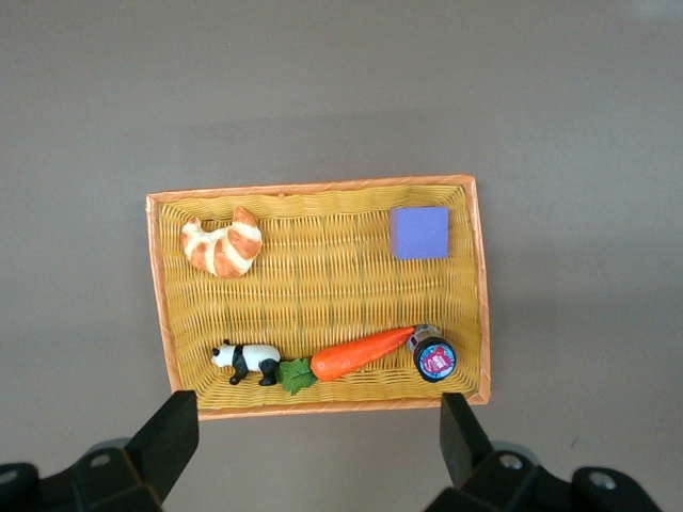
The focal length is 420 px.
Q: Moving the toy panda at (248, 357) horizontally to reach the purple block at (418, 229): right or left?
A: Right.
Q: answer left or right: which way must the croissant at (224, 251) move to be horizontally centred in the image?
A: Right.
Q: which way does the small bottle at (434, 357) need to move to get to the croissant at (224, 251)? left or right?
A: Left.
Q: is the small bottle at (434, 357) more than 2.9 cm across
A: Yes.
